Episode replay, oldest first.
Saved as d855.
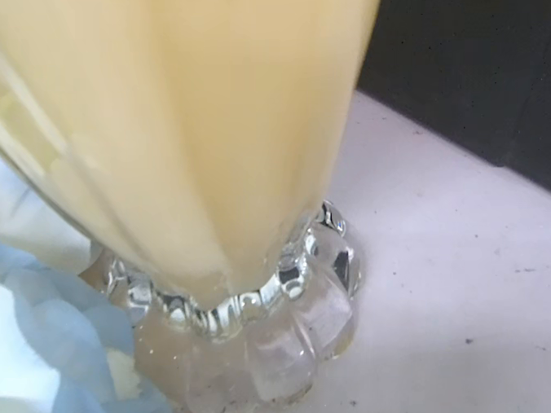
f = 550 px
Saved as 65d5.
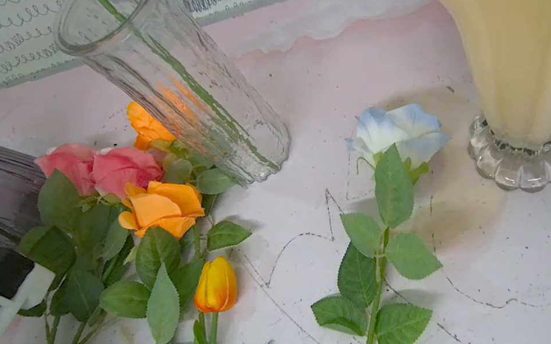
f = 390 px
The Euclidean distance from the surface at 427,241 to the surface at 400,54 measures 0.20 m.
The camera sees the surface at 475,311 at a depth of 0.27 m.
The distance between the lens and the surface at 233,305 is 0.37 m.
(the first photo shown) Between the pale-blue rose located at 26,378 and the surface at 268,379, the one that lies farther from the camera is the surface at 268,379.
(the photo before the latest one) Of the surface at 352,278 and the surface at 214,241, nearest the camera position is the surface at 214,241.
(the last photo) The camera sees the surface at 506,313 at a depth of 0.26 m.
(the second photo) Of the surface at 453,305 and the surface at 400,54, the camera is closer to the surface at 453,305.
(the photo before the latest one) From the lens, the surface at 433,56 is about 0.21 m away.
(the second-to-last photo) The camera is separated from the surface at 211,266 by 0.13 m.
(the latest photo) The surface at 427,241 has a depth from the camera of 0.31 m.
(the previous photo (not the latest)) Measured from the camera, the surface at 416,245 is 0.21 m away.
